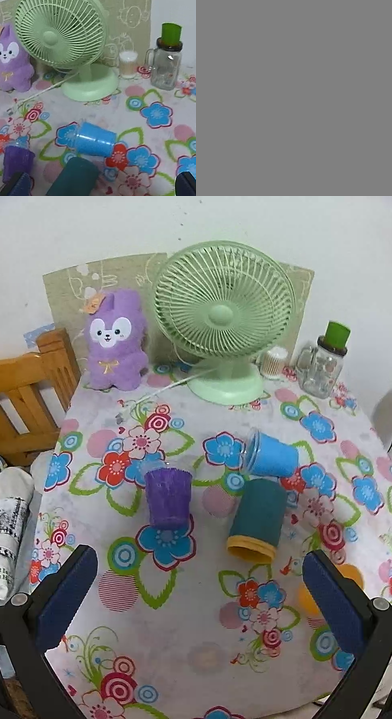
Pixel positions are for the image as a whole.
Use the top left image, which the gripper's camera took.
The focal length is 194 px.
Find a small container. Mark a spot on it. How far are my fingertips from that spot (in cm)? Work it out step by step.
Where the fingertips would meet: at (103, 173), depth ≈ 12.9 cm
Small container: at (128, 64), depth ≈ 55.7 cm
Forward = object depth - fingertip depth = 55.7 - 12.9 = 42.8 cm
Right of the fingertips ≈ 7.7 cm
Down from the fingertips ≈ -20.3 cm
Total distance = sqrt(forward^2 + right^2 + down^2) = sqrt(42.8^2 + 7.7^2 + (-20.3)^2) = 48.0 cm
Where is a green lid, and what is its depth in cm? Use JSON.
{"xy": [171, 34], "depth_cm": 43.0}
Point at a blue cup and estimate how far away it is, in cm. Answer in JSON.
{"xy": [94, 139], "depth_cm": 37.6}
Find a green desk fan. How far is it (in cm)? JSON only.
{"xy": [63, 38], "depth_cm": 35.2}
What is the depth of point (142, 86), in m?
0.563
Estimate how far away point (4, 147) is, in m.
0.445
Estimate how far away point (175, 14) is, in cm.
50.6
